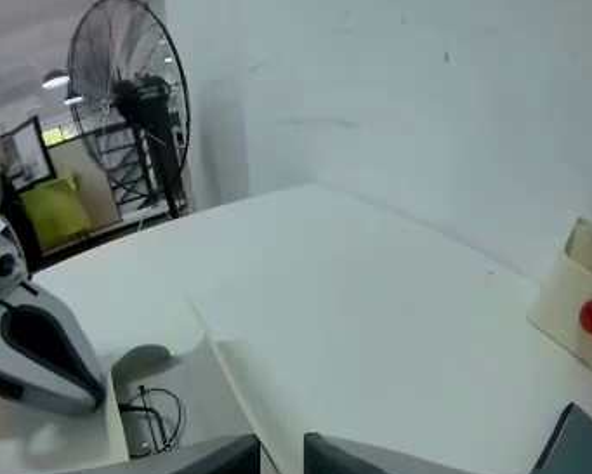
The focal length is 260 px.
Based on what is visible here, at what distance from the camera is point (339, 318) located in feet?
0.81

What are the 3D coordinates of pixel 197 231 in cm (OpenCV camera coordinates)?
(-16.8, -1.3, 43.7)

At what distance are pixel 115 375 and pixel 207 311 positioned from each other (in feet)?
0.36

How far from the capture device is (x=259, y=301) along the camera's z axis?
271 mm

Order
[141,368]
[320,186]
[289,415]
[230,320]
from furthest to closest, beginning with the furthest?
[320,186]
[230,320]
[141,368]
[289,415]

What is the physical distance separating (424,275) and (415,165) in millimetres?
213

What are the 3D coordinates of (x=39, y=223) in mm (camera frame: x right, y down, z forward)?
(-1980, -230, 1568)

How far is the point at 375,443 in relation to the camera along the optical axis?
0.446 feet

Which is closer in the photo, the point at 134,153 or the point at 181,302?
the point at 181,302

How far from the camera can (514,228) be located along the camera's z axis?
12.59 inches

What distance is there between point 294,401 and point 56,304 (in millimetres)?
215

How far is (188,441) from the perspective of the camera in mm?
134

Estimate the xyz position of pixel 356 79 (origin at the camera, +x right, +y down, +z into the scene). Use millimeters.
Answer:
(115, -302, 484)

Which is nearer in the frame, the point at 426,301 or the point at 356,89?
the point at 426,301

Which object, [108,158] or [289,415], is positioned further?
[108,158]

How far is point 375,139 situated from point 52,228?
238.0 centimetres

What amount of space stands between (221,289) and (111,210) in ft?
8.27

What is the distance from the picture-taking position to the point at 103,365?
189mm

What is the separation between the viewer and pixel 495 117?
313 mm

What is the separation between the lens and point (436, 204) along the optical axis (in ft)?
1.37

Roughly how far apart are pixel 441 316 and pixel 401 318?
0.147 ft

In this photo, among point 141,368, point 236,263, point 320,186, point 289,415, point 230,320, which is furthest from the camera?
point 320,186

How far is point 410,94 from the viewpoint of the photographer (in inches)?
16.11
